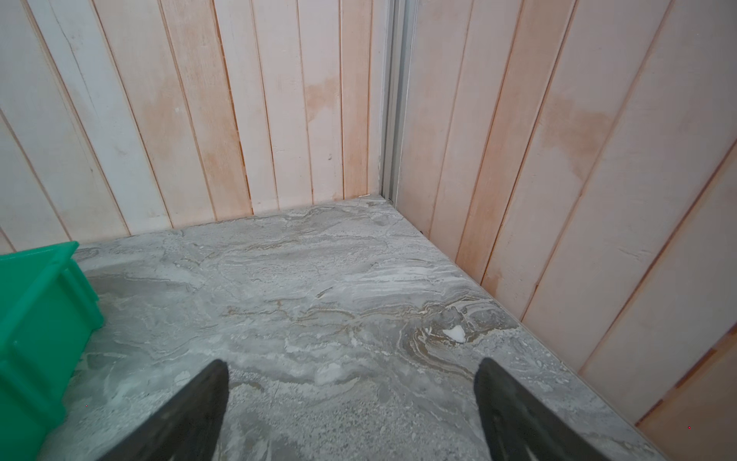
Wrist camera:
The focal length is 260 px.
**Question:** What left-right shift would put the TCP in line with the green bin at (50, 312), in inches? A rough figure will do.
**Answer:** left by 9 in

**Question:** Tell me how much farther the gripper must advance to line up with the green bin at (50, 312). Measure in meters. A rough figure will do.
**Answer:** 0.10 m

